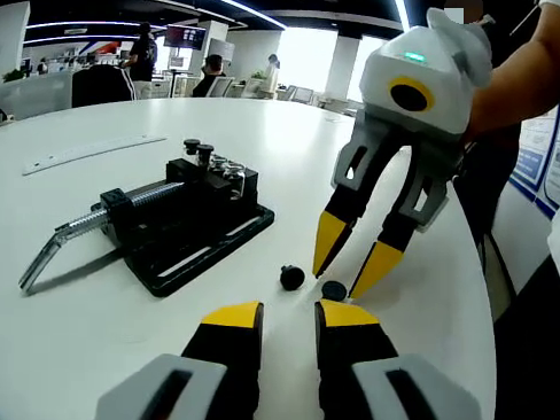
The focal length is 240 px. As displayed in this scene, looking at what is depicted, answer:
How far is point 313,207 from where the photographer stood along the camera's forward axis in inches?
11.78

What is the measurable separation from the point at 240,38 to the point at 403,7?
4.842 m

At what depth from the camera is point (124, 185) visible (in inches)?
9.98

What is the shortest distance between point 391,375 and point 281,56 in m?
6.568

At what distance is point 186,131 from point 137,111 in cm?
29.7

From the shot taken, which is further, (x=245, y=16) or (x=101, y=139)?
(x=245, y=16)

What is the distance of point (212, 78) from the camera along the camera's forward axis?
2.407 m

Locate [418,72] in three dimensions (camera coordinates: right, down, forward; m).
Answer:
(0.070, -0.070, 0.094)

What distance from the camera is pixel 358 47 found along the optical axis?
172.54 inches

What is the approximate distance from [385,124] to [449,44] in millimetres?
80

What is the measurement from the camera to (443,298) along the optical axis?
0.591 ft

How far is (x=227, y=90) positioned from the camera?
106.76 inches

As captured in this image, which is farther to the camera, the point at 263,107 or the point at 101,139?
the point at 263,107

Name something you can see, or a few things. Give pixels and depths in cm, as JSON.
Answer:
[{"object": "stoppers", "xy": [292, 278], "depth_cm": 17.4}]

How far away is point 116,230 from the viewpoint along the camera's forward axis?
15.0 centimetres

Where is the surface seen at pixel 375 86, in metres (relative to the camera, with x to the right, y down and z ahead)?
(0.056, -0.072, 0.121)

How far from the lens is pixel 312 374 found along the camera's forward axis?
0.382 ft

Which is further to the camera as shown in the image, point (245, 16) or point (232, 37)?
point (232, 37)
